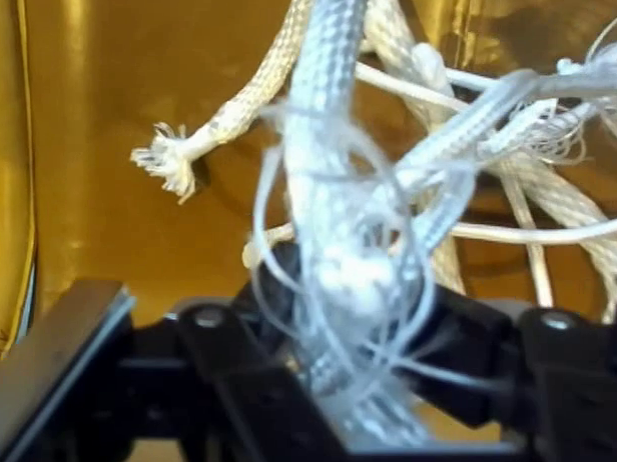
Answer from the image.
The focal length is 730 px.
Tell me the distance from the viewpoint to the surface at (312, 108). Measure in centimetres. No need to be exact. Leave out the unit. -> 16
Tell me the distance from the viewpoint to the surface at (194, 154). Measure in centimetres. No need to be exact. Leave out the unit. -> 37
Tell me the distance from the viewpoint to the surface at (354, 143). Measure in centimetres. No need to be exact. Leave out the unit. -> 16
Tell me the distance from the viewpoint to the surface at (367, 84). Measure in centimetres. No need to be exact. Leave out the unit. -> 35
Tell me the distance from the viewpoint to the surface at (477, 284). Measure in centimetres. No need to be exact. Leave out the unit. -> 38
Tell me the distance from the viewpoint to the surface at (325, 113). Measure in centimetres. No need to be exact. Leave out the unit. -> 16
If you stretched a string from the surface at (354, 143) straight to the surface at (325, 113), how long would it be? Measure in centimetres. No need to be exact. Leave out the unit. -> 1
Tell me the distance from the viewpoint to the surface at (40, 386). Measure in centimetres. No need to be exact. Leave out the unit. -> 10
